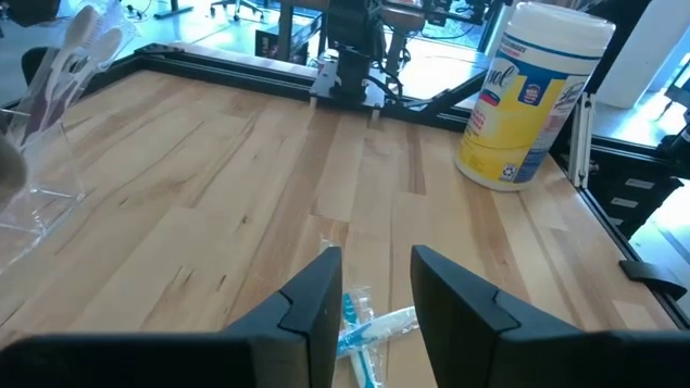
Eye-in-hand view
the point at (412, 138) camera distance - 0.55 meters
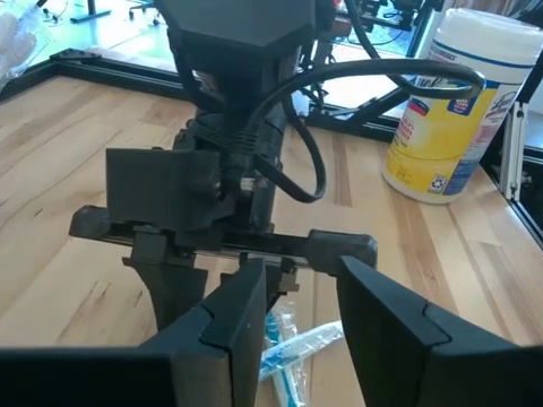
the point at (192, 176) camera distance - 0.15 meters
